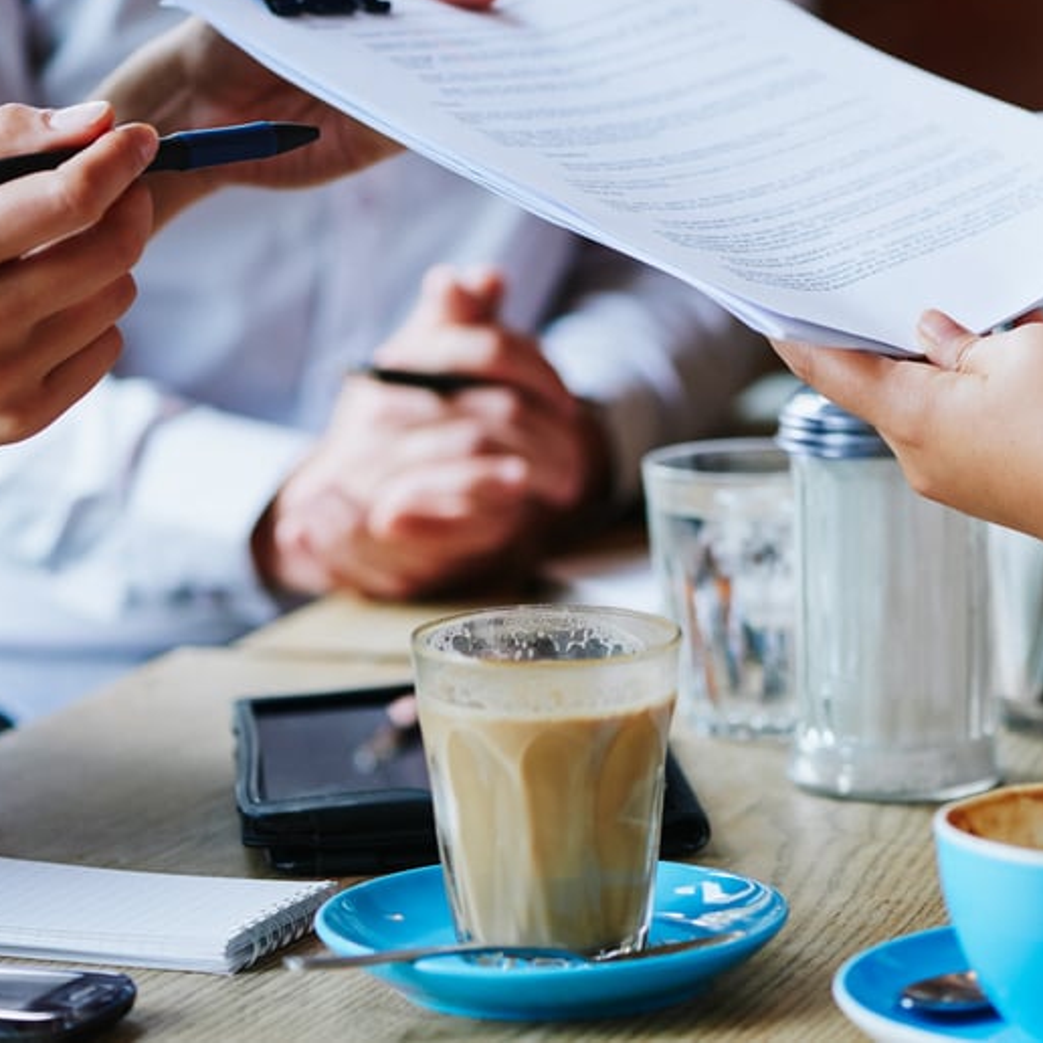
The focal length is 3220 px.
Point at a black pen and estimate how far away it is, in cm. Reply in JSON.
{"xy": [166, 158], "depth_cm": 99.0}
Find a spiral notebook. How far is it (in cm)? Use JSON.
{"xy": [96, 914], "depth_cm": 95.7}
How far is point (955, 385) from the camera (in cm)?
93.4
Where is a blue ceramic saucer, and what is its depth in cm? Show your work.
Position in the image: (554, 987)
Opposite edges: (328, 946), (777, 930)
Span in pixels = sqrt((777 - 328)**2 + (946 - 930)**2) = 449 px
Physical span ~ 12.5 cm
Depth = focal length * physical span / span in pixels = 3220 * 12.5 / 449 = 89.6 cm
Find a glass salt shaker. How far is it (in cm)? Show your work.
Position in the image: (884, 623)
Opposite edges: (815, 393), (920, 797)
Span in pixels = sqrt((920 - 815)**2 + (797 - 393)**2) = 417 px
Physical span ~ 14.1 cm
Depth = focal length * physical span / span in pixels = 3220 * 14.1 / 417 = 108.9 cm
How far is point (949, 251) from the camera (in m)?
0.991
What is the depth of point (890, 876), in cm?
100.3
